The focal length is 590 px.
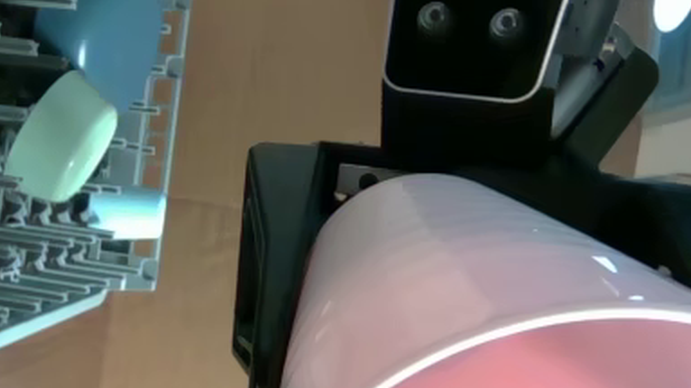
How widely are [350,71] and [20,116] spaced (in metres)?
0.591

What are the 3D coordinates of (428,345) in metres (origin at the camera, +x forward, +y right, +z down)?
(0.066, 0.009, 0.017)

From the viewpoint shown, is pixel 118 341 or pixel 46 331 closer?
pixel 46 331

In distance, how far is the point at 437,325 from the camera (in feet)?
0.229

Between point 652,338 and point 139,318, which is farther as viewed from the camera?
point 139,318

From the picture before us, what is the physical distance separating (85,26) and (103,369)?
60.3 cm

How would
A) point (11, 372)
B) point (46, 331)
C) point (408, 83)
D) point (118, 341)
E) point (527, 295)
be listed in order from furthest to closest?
point (118, 341) → point (46, 331) → point (11, 372) → point (408, 83) → point (527, 295)

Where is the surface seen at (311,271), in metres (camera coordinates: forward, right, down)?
(0.125, -0.008, 0.017)

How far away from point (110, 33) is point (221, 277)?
47.0cm

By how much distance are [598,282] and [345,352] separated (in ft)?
0.104

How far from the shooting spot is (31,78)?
488mm

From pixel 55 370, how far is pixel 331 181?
0.699 meters

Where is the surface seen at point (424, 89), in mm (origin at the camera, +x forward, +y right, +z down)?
(170, 22, -29)

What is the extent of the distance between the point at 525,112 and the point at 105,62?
47.6cm

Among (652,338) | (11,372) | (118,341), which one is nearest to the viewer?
(652,338)

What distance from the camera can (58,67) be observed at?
479mm

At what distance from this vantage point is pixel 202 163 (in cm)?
92.2

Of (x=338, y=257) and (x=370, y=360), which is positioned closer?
(x=370, y=360)

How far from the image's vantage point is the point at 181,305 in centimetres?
90.7

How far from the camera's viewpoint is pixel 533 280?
0.073 m

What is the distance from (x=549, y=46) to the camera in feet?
0.527

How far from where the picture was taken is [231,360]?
2.958ft

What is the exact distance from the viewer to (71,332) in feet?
2.500
